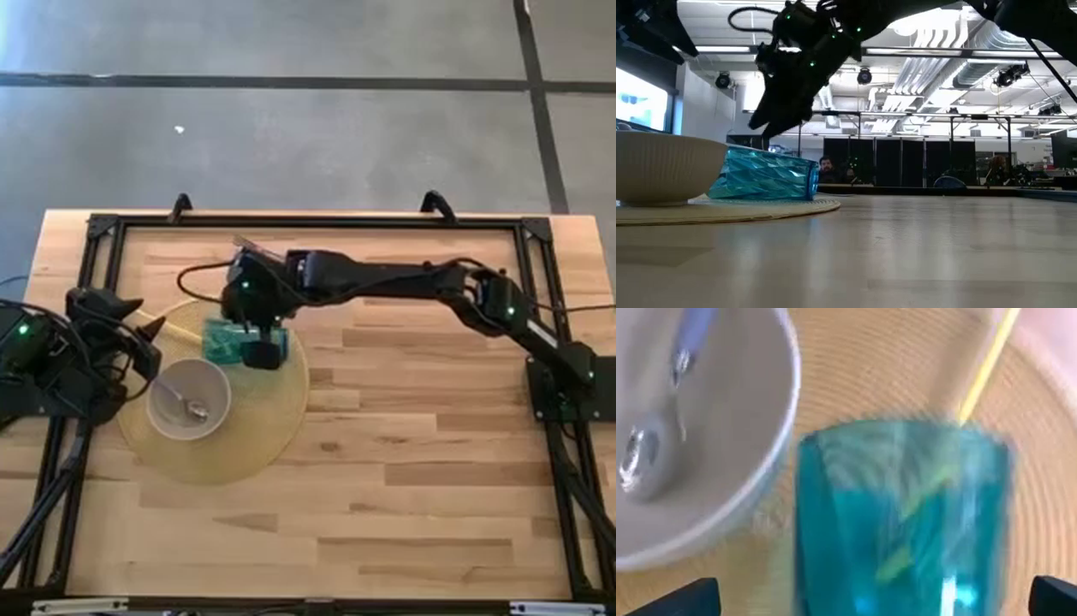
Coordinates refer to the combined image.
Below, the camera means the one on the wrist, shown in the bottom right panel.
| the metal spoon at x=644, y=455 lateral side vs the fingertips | Left. |
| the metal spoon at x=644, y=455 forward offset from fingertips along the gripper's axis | 0.135 m. |
